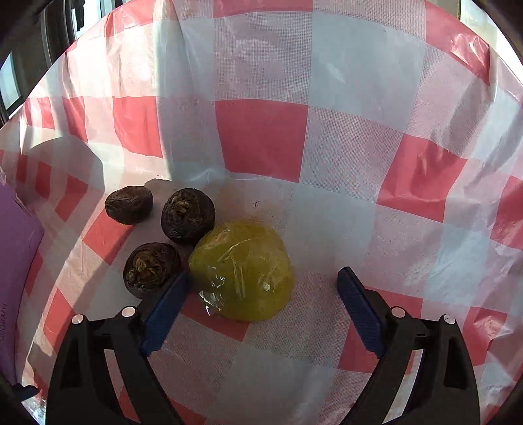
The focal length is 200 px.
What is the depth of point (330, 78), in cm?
8.1
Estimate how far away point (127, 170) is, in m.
0.16
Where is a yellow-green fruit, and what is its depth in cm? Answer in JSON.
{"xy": [240, 266], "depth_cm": 9.3}
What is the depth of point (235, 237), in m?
0.10
